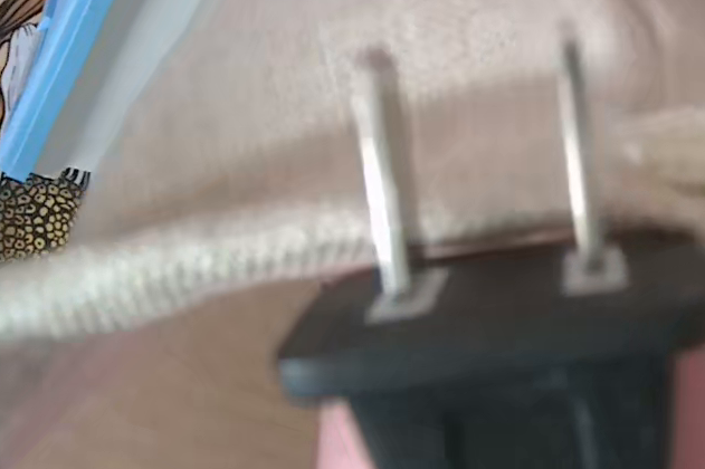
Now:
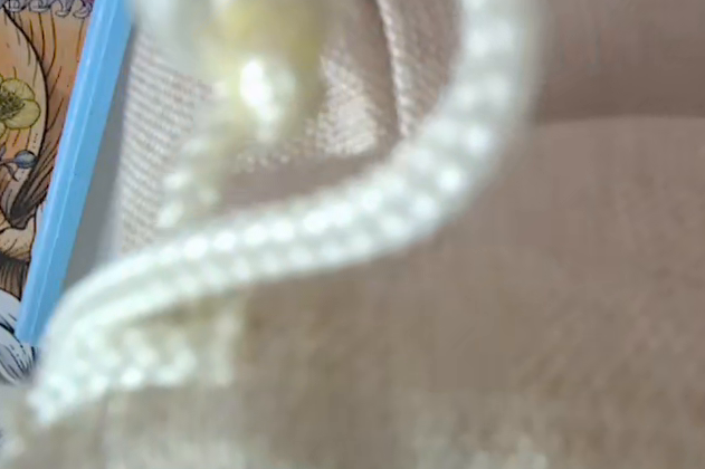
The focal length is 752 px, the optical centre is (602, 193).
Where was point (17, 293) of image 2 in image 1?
out of view
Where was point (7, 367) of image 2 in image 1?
out of view
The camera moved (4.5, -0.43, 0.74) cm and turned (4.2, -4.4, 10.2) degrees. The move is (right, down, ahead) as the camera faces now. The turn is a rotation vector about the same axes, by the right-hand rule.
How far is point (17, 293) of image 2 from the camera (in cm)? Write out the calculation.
Same point in image 1: out of view, so can't triangulate
Depth by eye ≈ 64.4 cm
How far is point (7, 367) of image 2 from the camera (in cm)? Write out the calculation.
Same point in image 1: out of view, so can't triangulate
Depth by eye ≈ 63.5 cm
